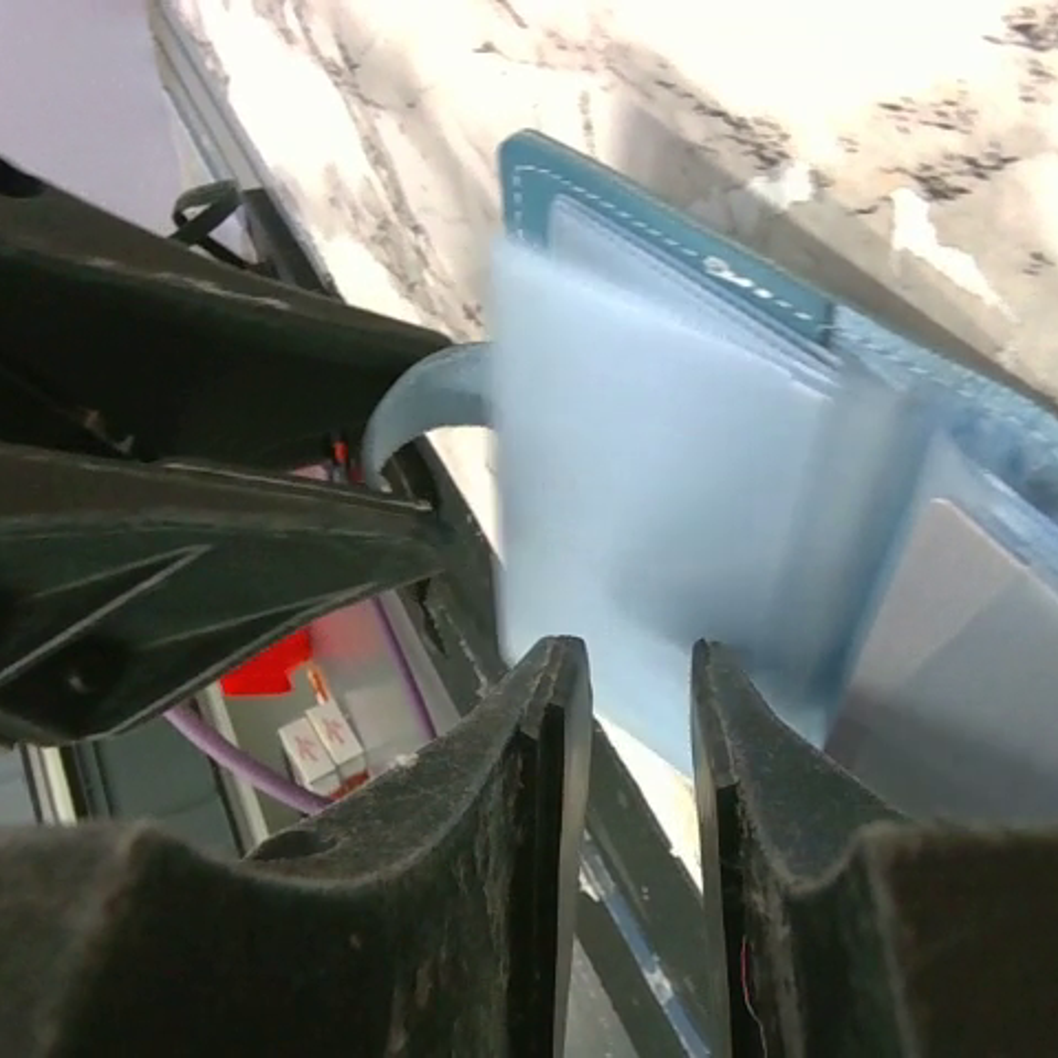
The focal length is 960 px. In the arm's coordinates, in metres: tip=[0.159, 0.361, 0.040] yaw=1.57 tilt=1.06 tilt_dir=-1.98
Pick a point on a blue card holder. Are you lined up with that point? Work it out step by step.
Blue card holder: at (942, 450)
Spot straight below the gripper: (772, 605)
Error right in the image ≈ 0.039 m
Error up in the image ≈ 0.046 m
Image right, in the arm's axes = (cos(yaw), sin(yaw)) = (cos(1.57), sin(1.57)) = (0.001, 1.000)
Image up, in the arm's axes = (-sin(yaw), cos(yaw)) = (-1.000, 0.001)
Move = error right · image right + error up · image up = 0.039 · (0.001, 1.000) + 0.046 · (-1.000, 0.001) = (-0.046, 0.039) m
New position = tip + move = (0.159, 0.361) + (-0.046, 0.039) = (0.113, 0.400) m
Length of the move = √((-0.046)² + 0.039²) = 0.060 m
Lined up (within 0.02 m)? 0.060 ≥ 0.02, so no
